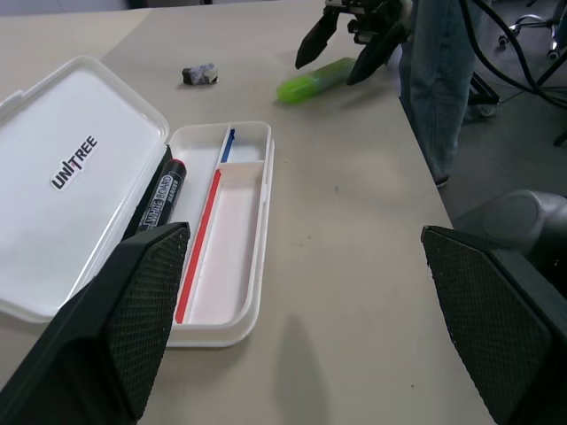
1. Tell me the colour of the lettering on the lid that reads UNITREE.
The lettering is black.
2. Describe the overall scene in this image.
A tabletop holds an open white case with a few long, thin items inside, and a small dark and silvery object lies farther back. Near the far edge, a black gripper is at a bright green object. Someone in jeans stands beside the table, and dark gripper jaws frame the lower corners of the view.
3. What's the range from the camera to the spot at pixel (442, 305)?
About 91mm from the camera.
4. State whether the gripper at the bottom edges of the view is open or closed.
Wide open.
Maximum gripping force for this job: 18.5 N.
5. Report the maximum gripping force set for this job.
The maximum gripping force is 18.5 N.
